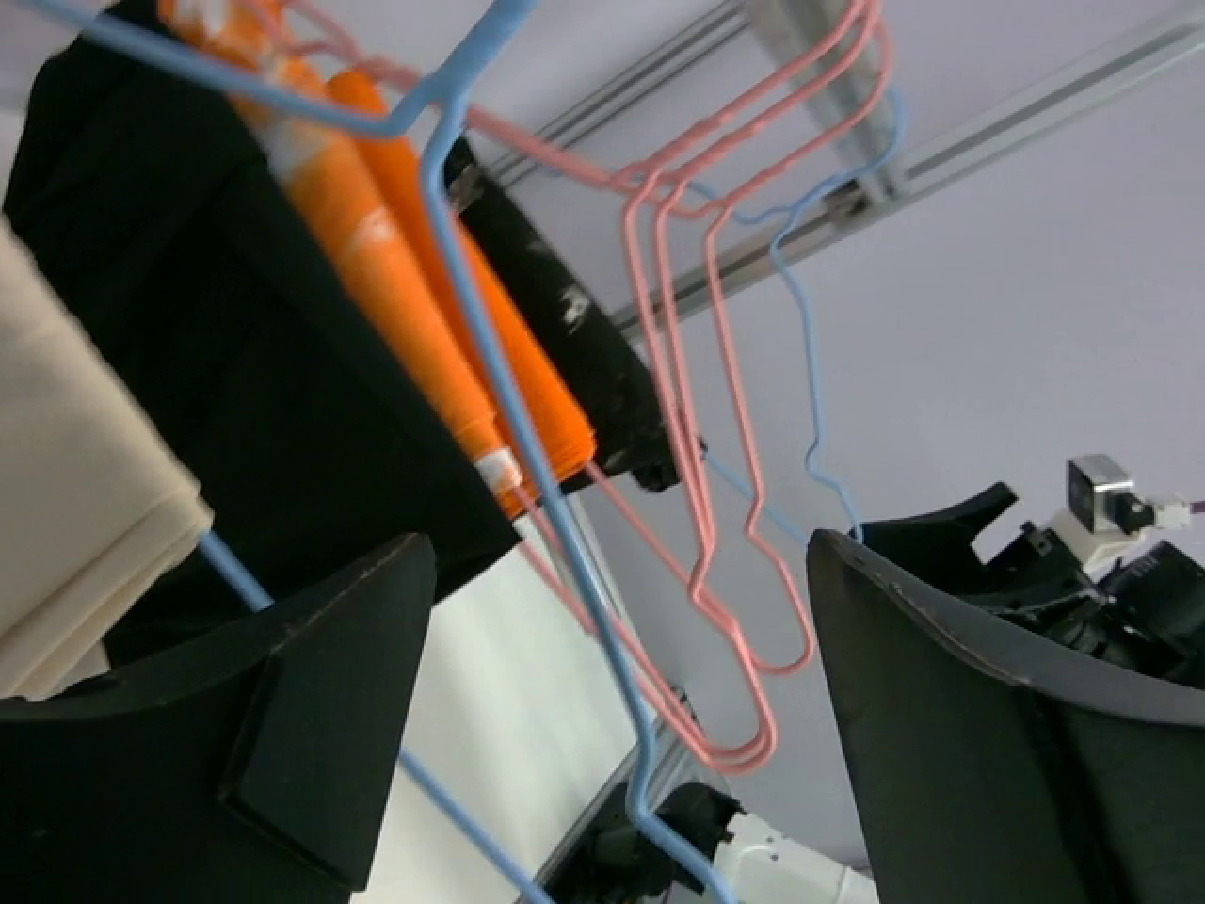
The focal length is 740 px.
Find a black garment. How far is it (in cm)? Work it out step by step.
Pixel: (605, 375)
Endpoints: (483, 168), (662, 488)
Span in the image = √((662 − 483)² + (488 − 168)²) = 367 px
Physical span ≈ 25.6 cm
Distance = focal length × physical span ÷ span in the image = 740 × 25.6 ÷ 367 = 51.6 cm
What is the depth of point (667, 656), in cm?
101.4
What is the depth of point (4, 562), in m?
0.183
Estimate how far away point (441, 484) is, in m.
0.285
